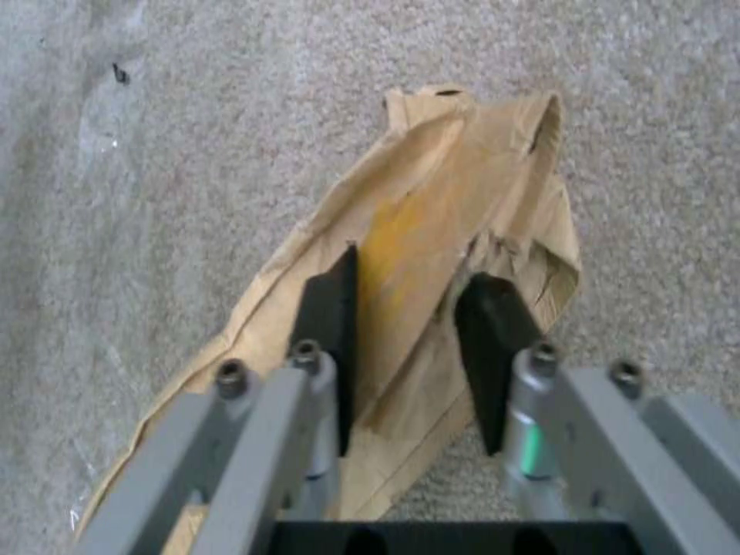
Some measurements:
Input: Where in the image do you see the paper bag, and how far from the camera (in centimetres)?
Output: (432, 231), 12 centimeters
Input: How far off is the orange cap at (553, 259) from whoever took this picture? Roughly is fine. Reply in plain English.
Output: I can't tell, because I don't see any orange cap.
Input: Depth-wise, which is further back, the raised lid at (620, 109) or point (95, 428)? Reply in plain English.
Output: I can't tell, because I don't see any raised lid.
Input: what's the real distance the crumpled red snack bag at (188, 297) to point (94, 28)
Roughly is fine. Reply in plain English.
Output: I can't spot any crumpled red snack bag.
